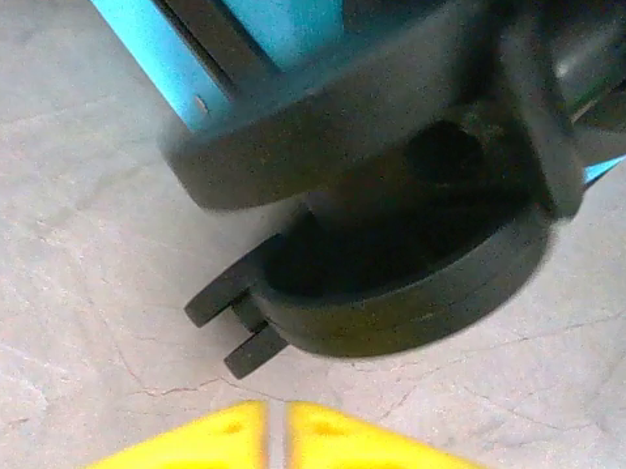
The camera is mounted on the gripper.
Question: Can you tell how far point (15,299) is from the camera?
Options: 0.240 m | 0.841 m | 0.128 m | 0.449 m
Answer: 0.240 m

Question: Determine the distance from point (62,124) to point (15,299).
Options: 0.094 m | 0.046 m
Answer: 0.094 m

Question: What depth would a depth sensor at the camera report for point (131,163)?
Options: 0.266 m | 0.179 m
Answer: 0.266 m

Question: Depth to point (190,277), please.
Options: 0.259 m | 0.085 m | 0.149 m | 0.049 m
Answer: 0.259 m

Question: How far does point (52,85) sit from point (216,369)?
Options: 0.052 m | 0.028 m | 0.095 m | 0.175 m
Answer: 0.175 m

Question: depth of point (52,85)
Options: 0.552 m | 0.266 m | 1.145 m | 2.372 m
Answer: 0.266 m

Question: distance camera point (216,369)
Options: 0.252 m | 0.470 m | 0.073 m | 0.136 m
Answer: 0.252 m

